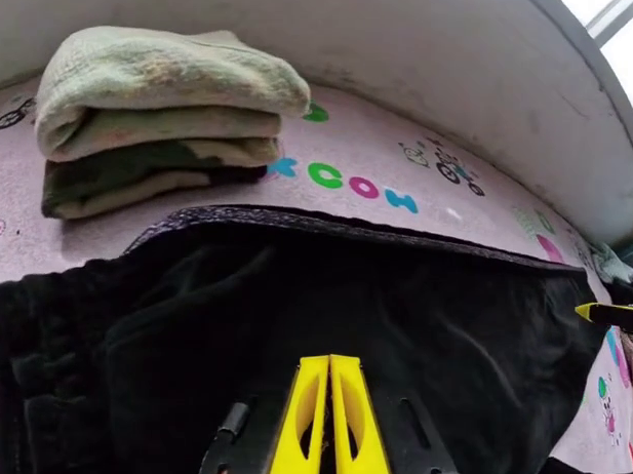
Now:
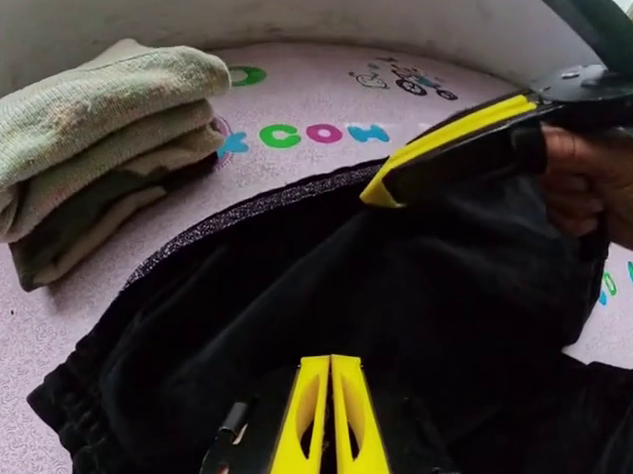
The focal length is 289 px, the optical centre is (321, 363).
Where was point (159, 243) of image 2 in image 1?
hidden
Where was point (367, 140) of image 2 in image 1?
[399, 206]
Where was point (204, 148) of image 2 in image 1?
[260, 158]
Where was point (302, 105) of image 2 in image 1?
[351, 155]
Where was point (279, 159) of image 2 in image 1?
[319, 195]
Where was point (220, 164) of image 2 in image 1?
[265, 179]
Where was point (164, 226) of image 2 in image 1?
hidden
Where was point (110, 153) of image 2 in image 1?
[180, 123]
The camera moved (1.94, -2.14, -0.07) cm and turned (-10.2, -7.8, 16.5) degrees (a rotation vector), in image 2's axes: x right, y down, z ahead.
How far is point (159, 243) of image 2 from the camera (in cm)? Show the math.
Match in image 1: hidden, so can't triangulate
Depth by eye ≈ 23.5 cm
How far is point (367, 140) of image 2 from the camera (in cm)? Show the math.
Match in image 1: (399, 206)
Lens distortion: too large to triangulate
Depth by eye ≈ 30.9 cm
